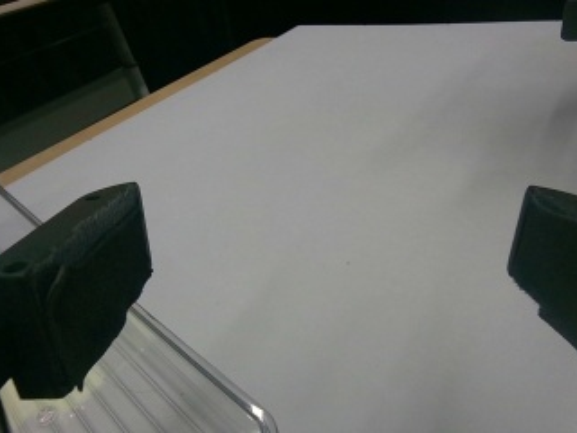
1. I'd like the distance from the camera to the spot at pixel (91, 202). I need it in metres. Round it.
Somewhere near 0.08 metres.
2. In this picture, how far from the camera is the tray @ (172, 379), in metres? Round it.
Close to 0.19 metres.
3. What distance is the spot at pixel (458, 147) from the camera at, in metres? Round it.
The depth is 0.29 metres.
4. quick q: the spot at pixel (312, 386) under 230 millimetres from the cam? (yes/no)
yes
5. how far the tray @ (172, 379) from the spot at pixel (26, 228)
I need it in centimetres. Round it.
Around 21 centimetres.
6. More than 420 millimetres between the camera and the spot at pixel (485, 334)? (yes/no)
no
